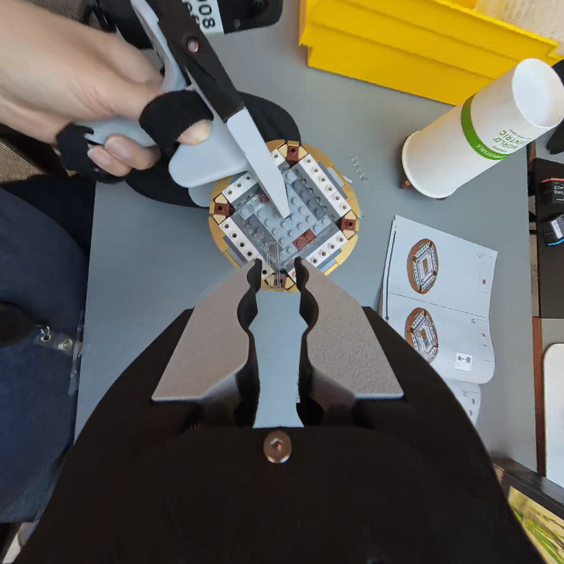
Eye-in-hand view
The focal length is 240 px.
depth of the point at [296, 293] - 271mm
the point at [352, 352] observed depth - 76mm
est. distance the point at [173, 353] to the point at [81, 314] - 213mm
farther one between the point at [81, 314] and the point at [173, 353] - The point at [81, 314]
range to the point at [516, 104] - 193mm
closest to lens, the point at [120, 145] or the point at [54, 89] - The point at [54, 89]
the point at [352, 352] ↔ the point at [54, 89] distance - 191mm
